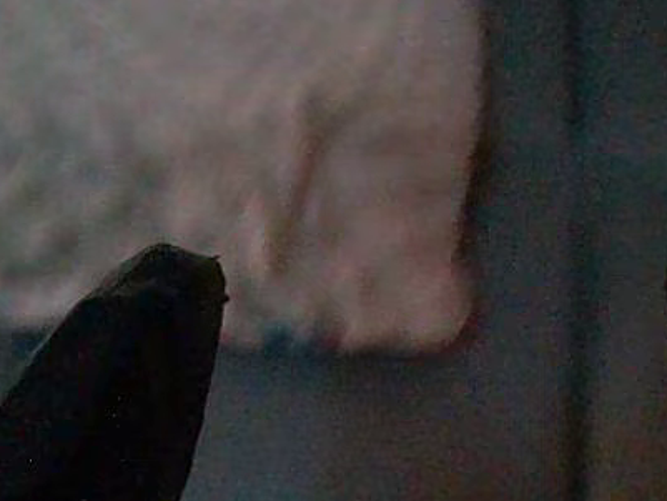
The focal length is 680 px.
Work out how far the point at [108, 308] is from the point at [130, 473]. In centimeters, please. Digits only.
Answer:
1.8
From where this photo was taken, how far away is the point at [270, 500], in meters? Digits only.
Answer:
0.179
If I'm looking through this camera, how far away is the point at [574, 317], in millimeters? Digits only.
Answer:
207
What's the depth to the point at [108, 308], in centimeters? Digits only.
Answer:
7.7
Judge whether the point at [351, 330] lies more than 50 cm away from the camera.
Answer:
Nope
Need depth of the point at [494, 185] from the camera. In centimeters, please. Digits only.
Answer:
24.8
